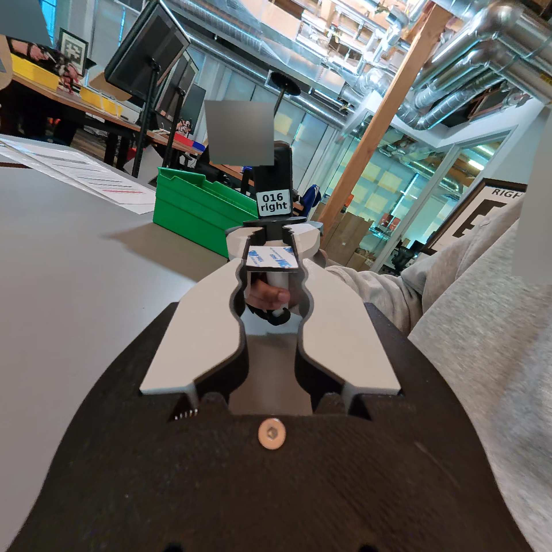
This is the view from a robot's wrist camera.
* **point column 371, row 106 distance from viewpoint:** 358.9 centimetres.
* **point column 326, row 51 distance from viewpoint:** 362.1 centimetres.
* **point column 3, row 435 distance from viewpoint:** 12.2 centimetres.
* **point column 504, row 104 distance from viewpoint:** 252.1 centimetres.
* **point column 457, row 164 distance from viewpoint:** 386.4 centimetres.
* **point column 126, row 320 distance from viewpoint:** 22.1 centimetres.
